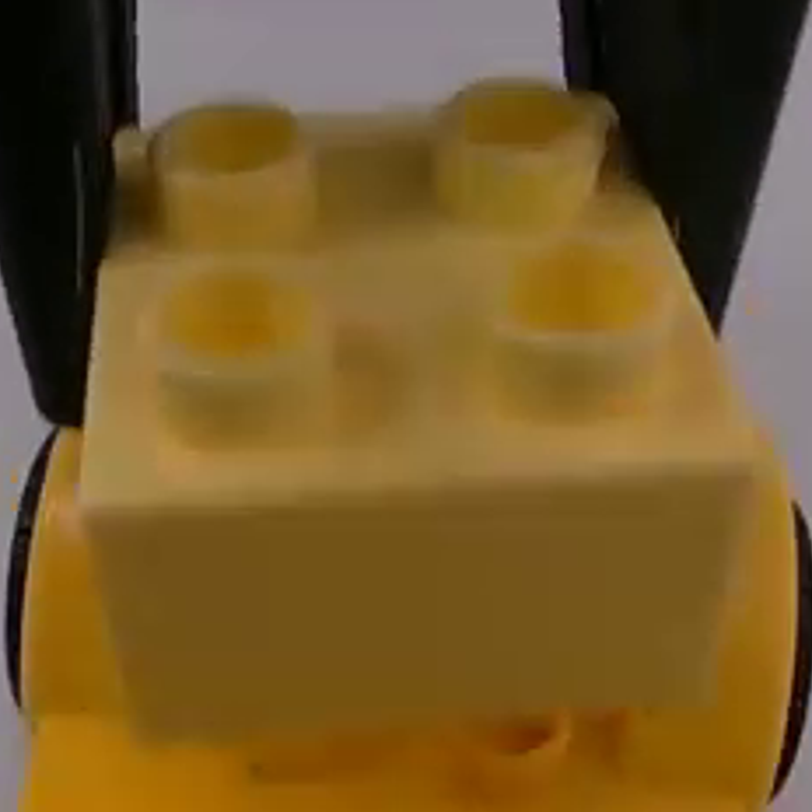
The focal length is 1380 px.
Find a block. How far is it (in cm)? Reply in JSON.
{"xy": [428, 463], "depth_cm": 6.7}
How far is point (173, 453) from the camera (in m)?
0.068
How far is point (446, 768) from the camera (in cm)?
8.9
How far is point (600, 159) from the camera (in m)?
0.080
